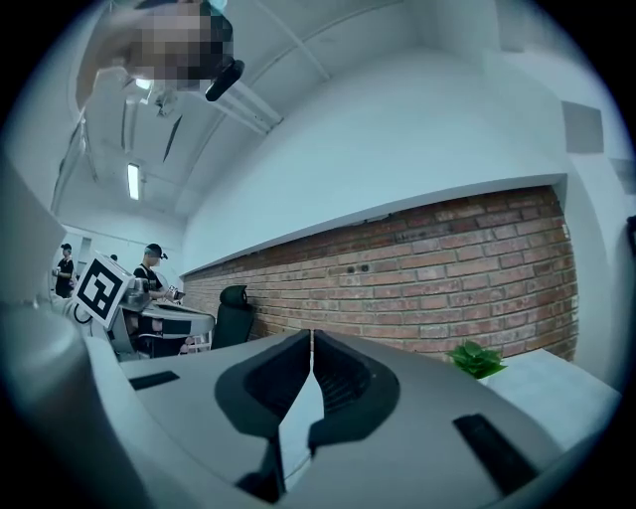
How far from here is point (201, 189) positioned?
2505 mm

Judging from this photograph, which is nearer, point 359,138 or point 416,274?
point 416,274

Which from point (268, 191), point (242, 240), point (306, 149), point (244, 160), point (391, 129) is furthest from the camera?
point (244, 160)

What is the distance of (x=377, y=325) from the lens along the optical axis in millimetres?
597

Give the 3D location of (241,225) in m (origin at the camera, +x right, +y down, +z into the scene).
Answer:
(-0.614, -0.292, 1.183)

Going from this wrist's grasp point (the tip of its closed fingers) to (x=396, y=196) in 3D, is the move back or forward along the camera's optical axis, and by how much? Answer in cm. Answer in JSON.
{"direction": "forward", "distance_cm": 40.3}

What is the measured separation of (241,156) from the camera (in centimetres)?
162.1

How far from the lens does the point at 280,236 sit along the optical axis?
85.5 centimetres

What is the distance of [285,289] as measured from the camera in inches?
37.28

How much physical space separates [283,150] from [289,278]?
1.01m

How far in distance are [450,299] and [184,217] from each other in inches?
195.80

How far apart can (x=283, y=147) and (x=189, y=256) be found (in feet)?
8.91

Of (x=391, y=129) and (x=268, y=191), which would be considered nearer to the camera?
(x=391, y=129)

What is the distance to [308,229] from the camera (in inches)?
30.15

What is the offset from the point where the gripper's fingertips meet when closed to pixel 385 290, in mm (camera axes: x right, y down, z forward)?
(315, 83, 500)

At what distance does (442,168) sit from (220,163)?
9.498ft

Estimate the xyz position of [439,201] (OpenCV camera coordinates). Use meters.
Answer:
(0.508, -0.236, 0.477)

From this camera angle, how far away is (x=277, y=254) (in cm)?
104.9

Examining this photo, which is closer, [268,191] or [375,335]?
[375,335]

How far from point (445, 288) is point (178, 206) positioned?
481.4 cm

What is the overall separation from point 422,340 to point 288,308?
2.405 ft

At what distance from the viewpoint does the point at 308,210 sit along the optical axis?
76.1 cm

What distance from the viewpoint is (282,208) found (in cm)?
89.1

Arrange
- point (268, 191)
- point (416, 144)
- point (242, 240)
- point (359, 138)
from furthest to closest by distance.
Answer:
1. point (242, 240)
2. point (268, 191)
3. point (359, 138)
4. point (416, 144)

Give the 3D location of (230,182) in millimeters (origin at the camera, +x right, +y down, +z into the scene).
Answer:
(-1075, -987, 1642)

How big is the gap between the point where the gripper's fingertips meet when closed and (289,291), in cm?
84.6

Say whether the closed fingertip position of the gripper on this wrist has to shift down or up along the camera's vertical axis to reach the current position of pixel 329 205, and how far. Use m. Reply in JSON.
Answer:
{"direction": "up", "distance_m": 0.312}
